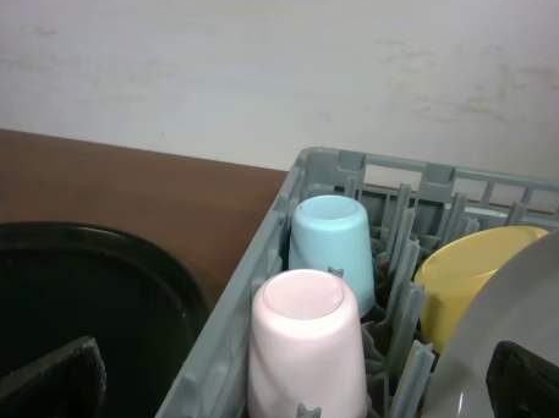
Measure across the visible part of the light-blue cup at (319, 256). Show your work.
Real span ≈ 6.3 cm
Edges: (289, 256), (371, 256)
Apparent span = 371 − 289 = 82 px
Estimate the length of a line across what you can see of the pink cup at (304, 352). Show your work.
Real span ≈ 6.1 cm
Edges: (250, 352), (362, 352)
Apparent span = 362 − 250 = 112 px
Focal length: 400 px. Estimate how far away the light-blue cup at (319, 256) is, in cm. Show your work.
Distance = focal length × real span / apparent span = 400 × 6.3 / 82 = 30.7 cm
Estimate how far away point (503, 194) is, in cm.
44.8
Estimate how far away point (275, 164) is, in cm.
63.9
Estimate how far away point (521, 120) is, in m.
0.537
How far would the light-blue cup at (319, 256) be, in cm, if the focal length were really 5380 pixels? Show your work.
Distance = focal length × real span / apparent span = 5380 × 6.3 / 82 = 413.3 cm
